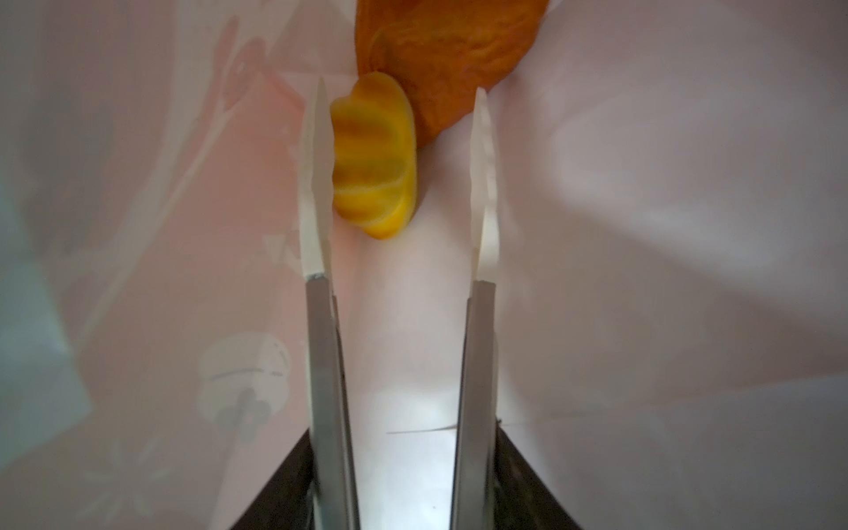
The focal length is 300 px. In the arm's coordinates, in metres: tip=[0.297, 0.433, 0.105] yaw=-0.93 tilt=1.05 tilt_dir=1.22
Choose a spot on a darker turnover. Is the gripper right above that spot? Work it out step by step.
Darker turnover: at (449, 41)
Where the gripper would land: (401, 437)
Error right in the picture ≈ 0.014 m
Error up in the picture ≈ 0.179 m
Picture right, in the arm's axes = (cos(yaw), sin(yaw)) = (cos(-0.93), sin(-0.93)) = (0.598, -0.802)
Picture up, in the arm's axes = (-sin(yaw), cos(yaw)) = (0.802, 0.598)
Move = error right × picture right + error up × picture up = 0.014 × (0.598, -0.802) + 0.179 × (0.802, 0.598) = (0.152, 0.096) m
Goal = tip + move = (0.297, 0.433) + (0.152, 0.096) = (0.449, 0.529) m
Length of the move = √(0.152² + 0.096²) = 0.180 m
Lined up (within 0.02 m)? 0.180 ≥ 0.02, so no
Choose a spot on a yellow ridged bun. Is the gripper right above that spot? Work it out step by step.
Yellow ridged bun: at (374, 161)
Where the gripper would land: (401, 437)
Error right in the picture ≈ -0.039 m
Error up in the picture ≈ 0.130 m
Picture right, in the arm's axes = (cos(yaw), sin(yaw)) = (cos(-0.93), sin(-0.93)) = (0.598, -0.802)
Picture up, in the arm's axes = (-sin(yaw), cos(yaw)) = (0.802, 0.598)
Move = error right × picture right + error up × picture up = -0.039 × (0.598, -0.802) + 0.130 × (0.802, 0.598) = (0.081, 0.109) m
Goal = tip + move = (0.297, 0.433) + (0.081, 0.109) = (0.378, 0.542) m
Length of the move = √(0.081² + 0.109²) = 0.136 m
Lined up (within 0.02 m)? 0.136 ≥ 0.02, so no
